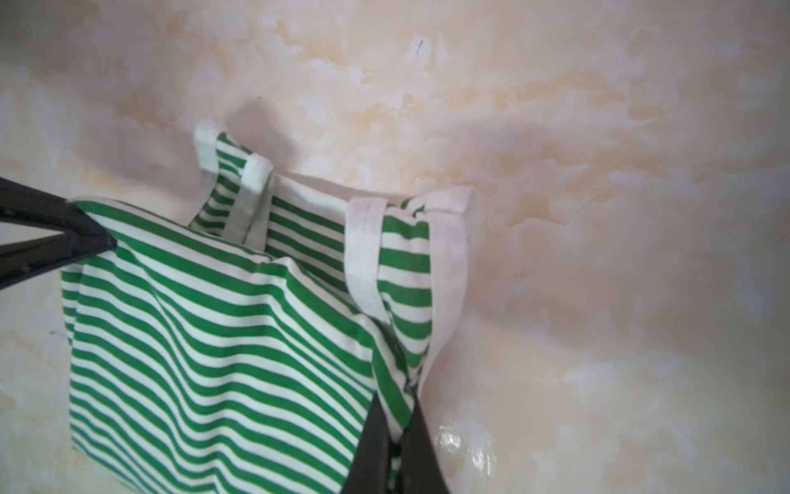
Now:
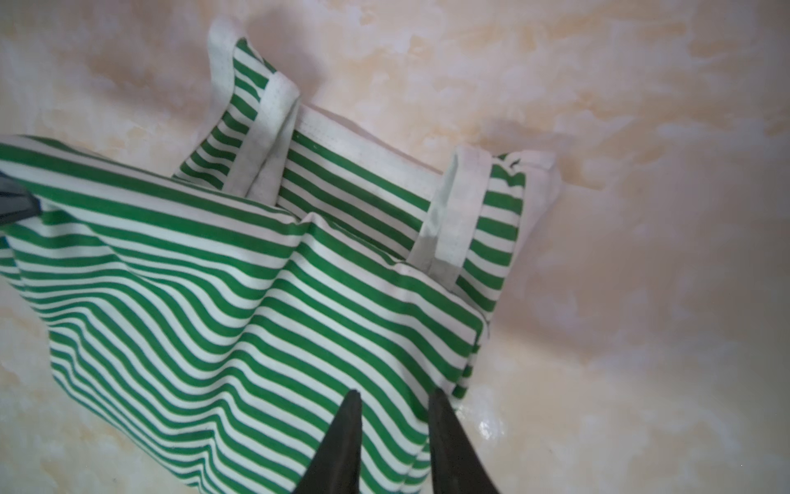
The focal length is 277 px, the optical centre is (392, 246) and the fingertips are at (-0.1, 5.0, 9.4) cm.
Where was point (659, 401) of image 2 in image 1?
[626, 410]
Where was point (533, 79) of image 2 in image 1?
[506, 132]
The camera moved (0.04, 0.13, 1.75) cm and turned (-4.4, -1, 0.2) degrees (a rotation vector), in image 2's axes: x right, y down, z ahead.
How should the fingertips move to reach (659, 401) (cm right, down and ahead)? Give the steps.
In image 1: (626, 410)
Lens distortion: small
With the camera's turn undone = (626, 410) rotated by (4.4, 1, -0.2) degrees = (625, 384)
Shift in x = 625 - 659 = -34 px
Pixels from centre = 625 - 392 = 233 px
Depth = (focal length · move right - pixels from centre · move ahead) / shift = (277 · 0.04 - 233 · 1.75) / (-34) = (11.08 - 407.75) / (-34) = -396.67 / (-34) = 11.7 cm
Right of the camera ≈ 11.4 cm
Down from the camera ≈ 6.1 cm
From the fingertips = (right, down, depth) - fingertips = (11.4, 6.1, 11.7) - (-0.1, 5.0, 9.4) = (11.5, 1.1, 2.3) cm
Would closing now pinch that exact spot? no
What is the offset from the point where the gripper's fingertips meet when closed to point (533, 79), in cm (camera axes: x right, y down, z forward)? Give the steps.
In image 1: (506, 132)
Lens distortion: small
With the camera's turn undone = (506, 132) rotated by (4.4, 1, -0.2) degrees = (515, 105)
Shift in y = 105 - 79 = 26 px
Pixels from centre = 105 - 246 = -141 px
Depth = (focal length · move down - pixels from centre · move ahead) / shift = (277 · 0.13 - (-141) · 1.75) / 26 = (36.01 - (-246.75)) / 26 = 282.76 / 26 = 10.9 cm
Right of the camera ≈ 5.6 cm
Down from the camera ≈ -6.2 cm
From the fingertips = (right, down, depth) - fingertips = (5.6, -6.2, 10.9) - (-0.1, 5.0, 9.4) = (5.7, -11.2, 1.5) cm
Would closing now pinch that exact spot? no
